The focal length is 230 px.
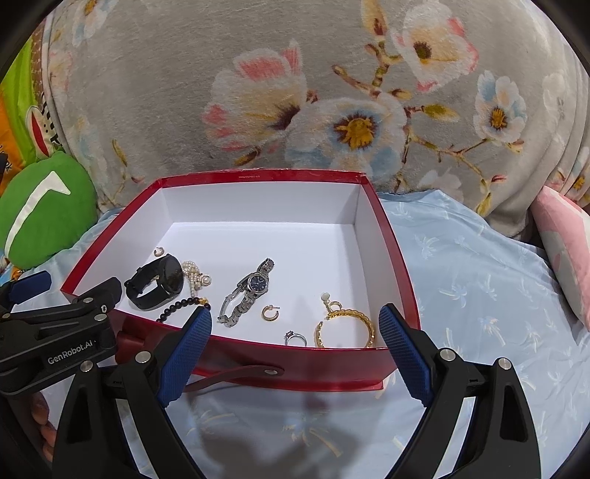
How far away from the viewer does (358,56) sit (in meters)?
0.244

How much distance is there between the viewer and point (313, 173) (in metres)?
0.299

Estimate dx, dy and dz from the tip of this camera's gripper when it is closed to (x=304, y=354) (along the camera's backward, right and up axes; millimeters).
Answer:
(8, 3, -25)

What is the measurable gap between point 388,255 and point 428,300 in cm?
12.9

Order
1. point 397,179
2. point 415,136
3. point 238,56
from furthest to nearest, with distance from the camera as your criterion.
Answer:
1. point 397,179
2. point 415,136
3. point 238,56

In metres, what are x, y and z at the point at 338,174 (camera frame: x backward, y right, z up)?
(-0.297, 0.057, 0.099)

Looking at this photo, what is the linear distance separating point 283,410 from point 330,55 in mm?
438

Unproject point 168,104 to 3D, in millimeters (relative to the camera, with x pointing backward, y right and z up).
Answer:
(-294, -223, 248)

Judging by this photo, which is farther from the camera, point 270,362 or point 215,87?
point 215,87

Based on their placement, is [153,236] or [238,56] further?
[153,236]

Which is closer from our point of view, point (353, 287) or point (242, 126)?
point (353, 287)

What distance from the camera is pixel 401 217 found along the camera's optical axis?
1.196 feet

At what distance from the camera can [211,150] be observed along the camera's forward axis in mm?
370

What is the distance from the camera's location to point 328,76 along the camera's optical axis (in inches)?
10.83

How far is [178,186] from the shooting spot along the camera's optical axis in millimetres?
320

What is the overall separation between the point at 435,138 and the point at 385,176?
129 millimetres

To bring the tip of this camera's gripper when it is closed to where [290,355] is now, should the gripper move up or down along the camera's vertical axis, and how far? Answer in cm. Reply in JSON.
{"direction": "down", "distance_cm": 2.7}

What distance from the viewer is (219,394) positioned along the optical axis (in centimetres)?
16.7

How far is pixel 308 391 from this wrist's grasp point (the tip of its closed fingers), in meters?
0.104

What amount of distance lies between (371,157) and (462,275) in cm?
25.5

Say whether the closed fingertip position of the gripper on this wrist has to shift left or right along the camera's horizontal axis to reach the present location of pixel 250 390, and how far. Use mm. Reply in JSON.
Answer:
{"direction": "left", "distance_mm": 42}

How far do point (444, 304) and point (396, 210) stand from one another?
0.188 m

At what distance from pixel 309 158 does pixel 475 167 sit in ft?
1.142

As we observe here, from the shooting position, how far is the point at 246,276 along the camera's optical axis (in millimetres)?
263

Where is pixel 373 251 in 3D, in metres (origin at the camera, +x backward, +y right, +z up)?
(-0.242, 0.085, -0.004)

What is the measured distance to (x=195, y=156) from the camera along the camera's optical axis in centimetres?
37.9

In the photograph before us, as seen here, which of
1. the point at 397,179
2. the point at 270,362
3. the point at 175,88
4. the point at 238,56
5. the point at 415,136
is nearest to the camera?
the point at 270,362
